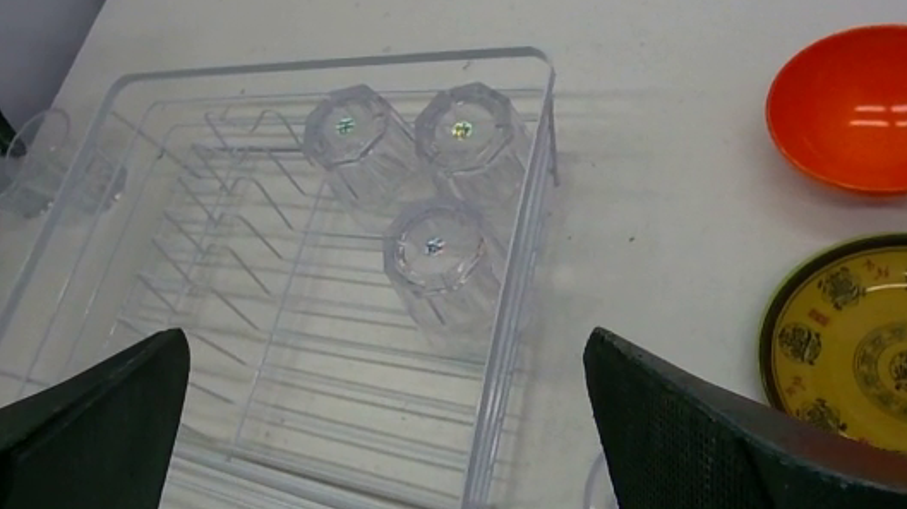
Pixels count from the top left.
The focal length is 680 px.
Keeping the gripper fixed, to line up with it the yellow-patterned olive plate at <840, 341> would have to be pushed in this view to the left.
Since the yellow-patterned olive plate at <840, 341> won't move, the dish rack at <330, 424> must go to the right in the image to meet it.
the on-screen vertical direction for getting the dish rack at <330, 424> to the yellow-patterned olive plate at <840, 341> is up
